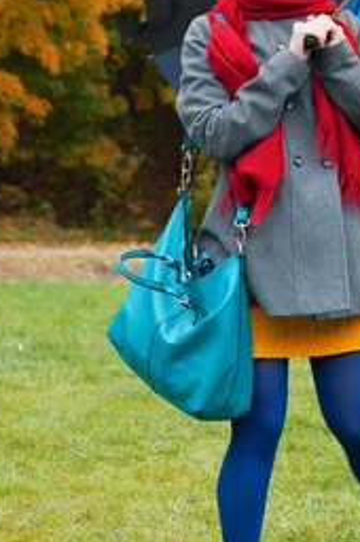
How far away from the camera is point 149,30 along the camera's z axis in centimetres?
450

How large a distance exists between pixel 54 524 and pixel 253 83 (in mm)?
2156

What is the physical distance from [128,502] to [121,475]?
443 millimetres

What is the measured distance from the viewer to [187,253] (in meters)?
3.80

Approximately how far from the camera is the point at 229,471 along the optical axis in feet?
12.7

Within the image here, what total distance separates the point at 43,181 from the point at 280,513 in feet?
66.4

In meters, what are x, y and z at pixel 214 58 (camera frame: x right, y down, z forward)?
(0.10, -0.59, 3.68)

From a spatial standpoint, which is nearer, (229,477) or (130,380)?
(229,477)

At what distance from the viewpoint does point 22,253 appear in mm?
15844

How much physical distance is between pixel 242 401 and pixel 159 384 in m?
0.24

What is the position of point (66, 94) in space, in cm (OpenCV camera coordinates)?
(-196, -305, 2312)

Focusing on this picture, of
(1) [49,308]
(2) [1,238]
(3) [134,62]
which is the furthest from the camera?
(3) [134,62]

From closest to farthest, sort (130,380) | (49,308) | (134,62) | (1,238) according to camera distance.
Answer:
(130,380) < (49,308) < (1,238) < (134,62)

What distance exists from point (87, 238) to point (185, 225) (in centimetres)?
1826

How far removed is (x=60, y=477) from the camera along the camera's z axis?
18.8 ft

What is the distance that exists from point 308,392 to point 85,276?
662 cm

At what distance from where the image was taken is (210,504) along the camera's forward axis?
536 cm

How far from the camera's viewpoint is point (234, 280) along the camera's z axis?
3650mm

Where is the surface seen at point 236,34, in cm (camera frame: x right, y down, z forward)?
(16, -66, 370)

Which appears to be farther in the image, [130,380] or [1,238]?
[1,238]

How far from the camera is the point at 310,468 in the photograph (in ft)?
19.5

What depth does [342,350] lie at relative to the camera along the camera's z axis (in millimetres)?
3781

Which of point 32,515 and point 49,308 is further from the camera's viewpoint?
point 49,308
